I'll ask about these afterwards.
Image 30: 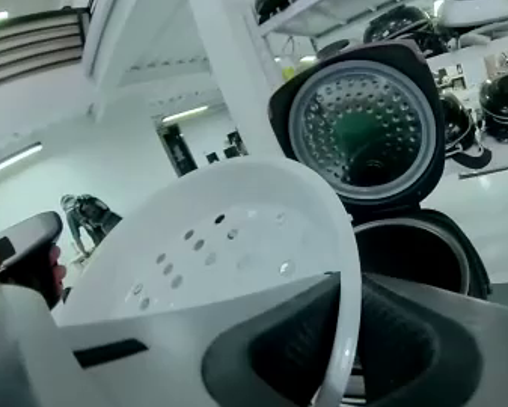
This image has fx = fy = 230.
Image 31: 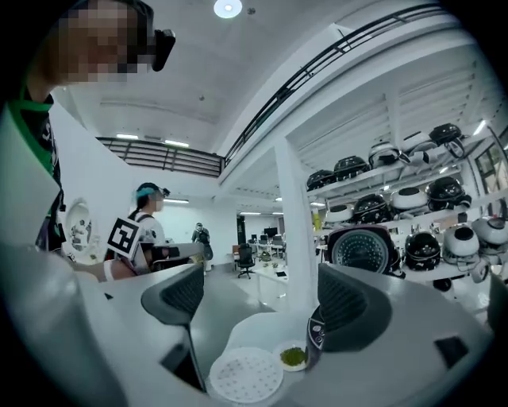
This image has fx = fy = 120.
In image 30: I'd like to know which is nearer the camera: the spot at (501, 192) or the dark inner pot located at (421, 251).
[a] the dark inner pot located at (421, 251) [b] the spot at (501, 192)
[a] the dark inner pot located at (421, 251)
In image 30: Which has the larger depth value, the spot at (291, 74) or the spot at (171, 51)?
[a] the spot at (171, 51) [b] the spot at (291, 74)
[a] the spot at (171, 51)
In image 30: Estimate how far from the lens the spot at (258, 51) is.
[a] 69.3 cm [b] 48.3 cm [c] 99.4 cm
[c] 99.4 cm
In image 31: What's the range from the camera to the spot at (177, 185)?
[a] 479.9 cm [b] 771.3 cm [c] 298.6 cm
[c] 298.6 cm
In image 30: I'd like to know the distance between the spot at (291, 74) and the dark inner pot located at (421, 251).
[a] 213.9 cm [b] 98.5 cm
[b] 98.5 cm
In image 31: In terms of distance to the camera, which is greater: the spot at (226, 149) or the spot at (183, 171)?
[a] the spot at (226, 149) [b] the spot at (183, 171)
[a] the spot at (226, 149)
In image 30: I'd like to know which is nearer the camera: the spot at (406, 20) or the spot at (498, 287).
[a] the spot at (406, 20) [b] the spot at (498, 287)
[a] the spot at (406, 20)
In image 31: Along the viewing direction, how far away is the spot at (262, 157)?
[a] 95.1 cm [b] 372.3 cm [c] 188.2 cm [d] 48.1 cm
[c] 188.2 cm
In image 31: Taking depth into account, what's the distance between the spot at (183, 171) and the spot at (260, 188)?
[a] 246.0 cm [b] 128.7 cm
[a] 246.0 cm
